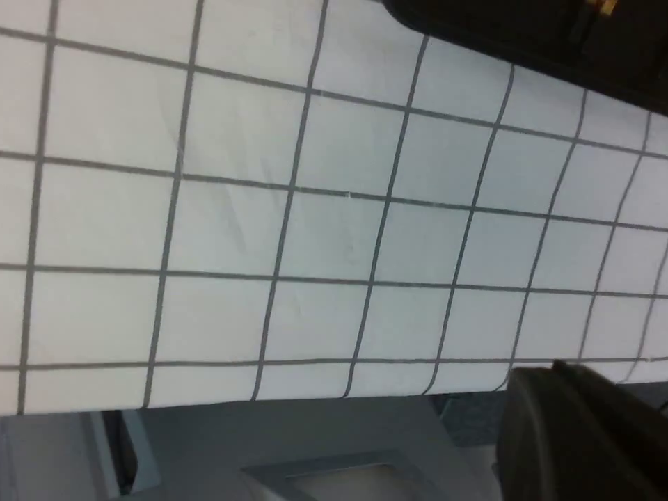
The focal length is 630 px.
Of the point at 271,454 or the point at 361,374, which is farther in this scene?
the point at 271,454

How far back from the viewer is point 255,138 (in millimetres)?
250

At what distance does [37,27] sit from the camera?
208 millimetres

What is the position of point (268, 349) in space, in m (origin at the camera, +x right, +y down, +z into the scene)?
(-0.030, 0.045, 0.282)

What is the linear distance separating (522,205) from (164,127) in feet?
0.584

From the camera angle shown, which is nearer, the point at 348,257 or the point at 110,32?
the point at 110,32

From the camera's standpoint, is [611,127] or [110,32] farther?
[611,127]

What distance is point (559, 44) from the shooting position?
288mm

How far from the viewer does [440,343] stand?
32.3 centimetres

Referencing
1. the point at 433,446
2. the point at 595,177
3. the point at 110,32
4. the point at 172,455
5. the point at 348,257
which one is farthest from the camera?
the point at 433,446

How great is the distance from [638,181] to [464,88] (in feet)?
0.411

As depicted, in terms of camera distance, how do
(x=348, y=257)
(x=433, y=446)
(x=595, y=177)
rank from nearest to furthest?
(x=348, y=257) < (x=595, y=177) < (x=433, y=446)

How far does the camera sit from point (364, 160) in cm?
27.3

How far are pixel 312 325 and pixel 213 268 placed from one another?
56 mm

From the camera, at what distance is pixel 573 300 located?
1.155 feet

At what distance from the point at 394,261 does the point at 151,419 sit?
42.2cm

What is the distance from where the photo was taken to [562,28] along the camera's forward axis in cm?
28.6

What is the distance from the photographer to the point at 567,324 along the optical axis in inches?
14.01

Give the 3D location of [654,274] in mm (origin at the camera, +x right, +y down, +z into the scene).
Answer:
(184, 14, 372)

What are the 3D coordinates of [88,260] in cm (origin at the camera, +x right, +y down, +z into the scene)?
(-9.4, 0.4, 23.7)

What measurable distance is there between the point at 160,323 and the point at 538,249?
194 millimetres

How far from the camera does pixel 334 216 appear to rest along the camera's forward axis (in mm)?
276

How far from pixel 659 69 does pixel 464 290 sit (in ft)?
0.471
